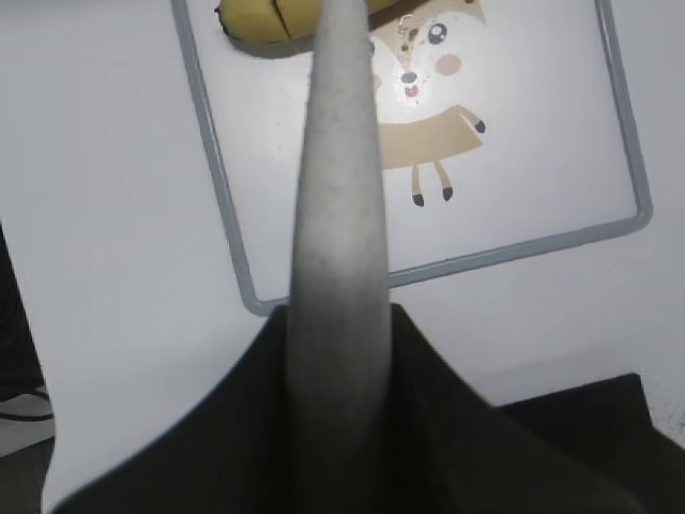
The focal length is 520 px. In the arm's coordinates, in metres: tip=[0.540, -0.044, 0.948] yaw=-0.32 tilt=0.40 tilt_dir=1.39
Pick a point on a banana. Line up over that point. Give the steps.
Banana: pixel (258, 21)
Spot straight below the gripper: (339, 347)
Offset right in the picture ≈ -0.043 m
Offset up in the picture ≈ 0.125 m
Picture right, in the arm's axes = (cos(yaw), sin(yaw)) = (cos(-0.32), sin(-0.32)) = (0.949, -0.315)
Picture up, in the arm's axes = (-sin(yaw), cos(yaw)) = (0.315, 0.949)
Move = offset right × picture right + offset up × picture up = -0.043 × (0.949, -0.315) + 0.125 × (0.315, 0.949) = (-0.001, 0.132) m
New position = tip + move = (0.540, -0.044) + (-0.001, 0.132) = (0.539, 0.088) m
Distance to move = √((-0.001)² + 0.132²) = 0.132 m
Lined up already (within 0.02 m)? 0.132 ≥ 0.02, so no
